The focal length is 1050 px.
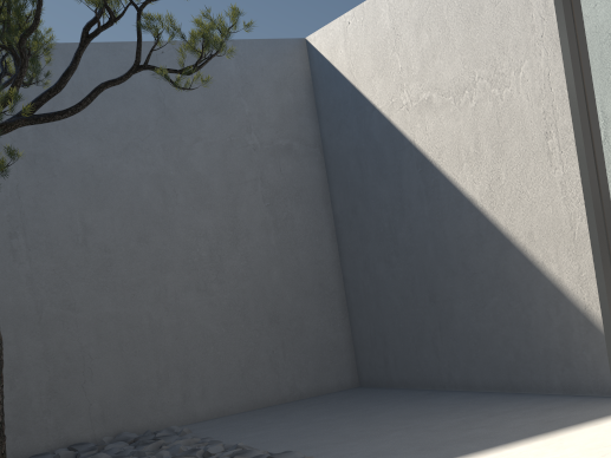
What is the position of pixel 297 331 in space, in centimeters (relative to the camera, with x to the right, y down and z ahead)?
(-6, 78, 795)

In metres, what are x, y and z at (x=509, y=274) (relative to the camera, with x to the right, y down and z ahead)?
(1.23, 0.27, 6.23)

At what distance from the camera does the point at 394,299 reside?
24.6 ft

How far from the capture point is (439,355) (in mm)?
7045

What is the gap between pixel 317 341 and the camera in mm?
8015

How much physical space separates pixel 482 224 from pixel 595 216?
470cm

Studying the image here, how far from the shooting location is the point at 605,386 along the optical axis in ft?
18.3

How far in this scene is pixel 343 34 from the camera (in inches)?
304

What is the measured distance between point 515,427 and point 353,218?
309 centimetres

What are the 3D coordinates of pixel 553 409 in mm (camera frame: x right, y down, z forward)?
(1322, 961, 5451)

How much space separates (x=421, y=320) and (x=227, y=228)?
5.34 feet

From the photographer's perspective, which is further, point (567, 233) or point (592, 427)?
point (567, 233)

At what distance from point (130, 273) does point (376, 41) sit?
2.35m

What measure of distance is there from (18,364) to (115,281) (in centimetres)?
85

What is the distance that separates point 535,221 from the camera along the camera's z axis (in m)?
5.96

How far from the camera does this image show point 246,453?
5.49 meters

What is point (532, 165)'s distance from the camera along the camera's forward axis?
19.5 feet

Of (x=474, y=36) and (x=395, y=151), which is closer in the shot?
(x=474, y=36)

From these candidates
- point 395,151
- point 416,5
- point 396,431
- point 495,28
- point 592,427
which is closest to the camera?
point 592,427

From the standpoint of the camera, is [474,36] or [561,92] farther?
[474,36]

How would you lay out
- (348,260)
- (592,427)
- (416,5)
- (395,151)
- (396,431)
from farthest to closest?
1. (348,260)
2. (395,151)
3. (416,5)
4. (396,431)
5. (592,427)

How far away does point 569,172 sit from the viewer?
5.65 meters

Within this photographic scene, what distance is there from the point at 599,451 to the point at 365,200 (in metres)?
3.79
